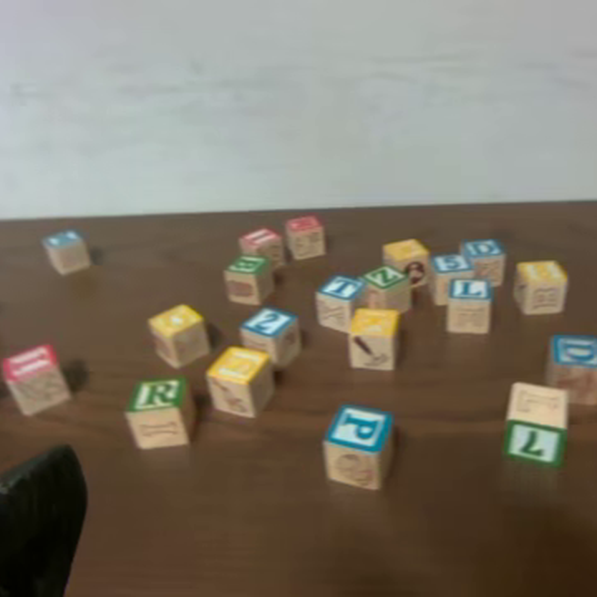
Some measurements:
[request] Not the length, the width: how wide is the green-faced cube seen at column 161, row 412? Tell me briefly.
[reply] My estimate is 3.8cm.
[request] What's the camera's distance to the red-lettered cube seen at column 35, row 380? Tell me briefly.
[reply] Its depth is about 34.9cm.
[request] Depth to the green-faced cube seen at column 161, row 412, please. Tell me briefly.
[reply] Approximately 31.2cm.
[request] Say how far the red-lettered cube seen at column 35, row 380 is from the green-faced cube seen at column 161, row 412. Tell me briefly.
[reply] Roughly 10.3cm in a straight line.
